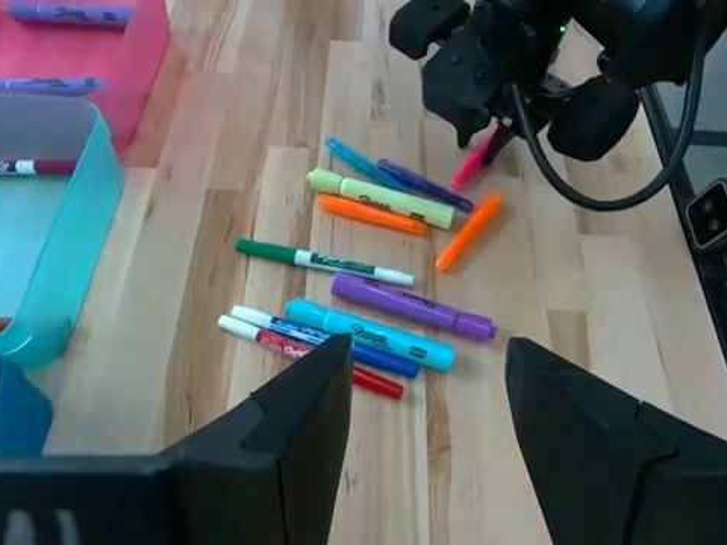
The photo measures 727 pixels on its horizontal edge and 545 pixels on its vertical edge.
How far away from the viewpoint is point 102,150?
366 millimetres

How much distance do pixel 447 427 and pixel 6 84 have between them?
18.02 inches

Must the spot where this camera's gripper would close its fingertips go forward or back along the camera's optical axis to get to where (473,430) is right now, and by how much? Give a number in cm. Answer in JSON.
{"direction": "forward", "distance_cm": 21.3}

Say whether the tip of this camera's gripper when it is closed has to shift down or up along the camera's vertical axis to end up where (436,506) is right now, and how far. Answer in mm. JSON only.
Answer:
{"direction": "down", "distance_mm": 125}

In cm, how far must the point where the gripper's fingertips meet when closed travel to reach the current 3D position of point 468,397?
24.0

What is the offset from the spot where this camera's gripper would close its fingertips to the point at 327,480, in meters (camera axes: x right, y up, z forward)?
(-0.023, -0.015, -0.027)

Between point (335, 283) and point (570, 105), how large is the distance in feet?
0.68

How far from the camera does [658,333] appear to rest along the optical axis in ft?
1.17

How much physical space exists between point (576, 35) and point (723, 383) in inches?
15.22

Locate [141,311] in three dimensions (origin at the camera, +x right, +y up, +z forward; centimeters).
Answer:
(-15.7, -2.8, 35.8)

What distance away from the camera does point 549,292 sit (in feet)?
1.22

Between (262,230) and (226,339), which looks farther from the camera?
(262,230)

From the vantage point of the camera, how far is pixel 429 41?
15.13 inches

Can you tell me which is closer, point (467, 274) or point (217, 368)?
point (217, 368)

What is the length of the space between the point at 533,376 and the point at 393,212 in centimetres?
31.6

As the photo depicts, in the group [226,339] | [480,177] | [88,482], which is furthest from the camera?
[480,177]

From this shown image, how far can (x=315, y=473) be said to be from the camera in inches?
2.87

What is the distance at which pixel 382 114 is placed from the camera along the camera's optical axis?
45.6 centimetres

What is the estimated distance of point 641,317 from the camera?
363mm

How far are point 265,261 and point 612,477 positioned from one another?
1.098ft

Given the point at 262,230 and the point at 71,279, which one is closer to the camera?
the point at 71,279

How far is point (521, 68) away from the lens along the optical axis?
1.070 ft

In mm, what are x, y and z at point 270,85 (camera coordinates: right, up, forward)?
(-87, 177, 470)

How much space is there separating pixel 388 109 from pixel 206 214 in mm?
191

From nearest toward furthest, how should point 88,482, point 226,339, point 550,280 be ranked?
point 88,482 < point 226,339 < point 550,280

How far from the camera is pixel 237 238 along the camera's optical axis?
38.8 cm

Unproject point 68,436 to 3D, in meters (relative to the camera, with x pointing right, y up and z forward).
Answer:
(-0.185, -0.103, 0.317)
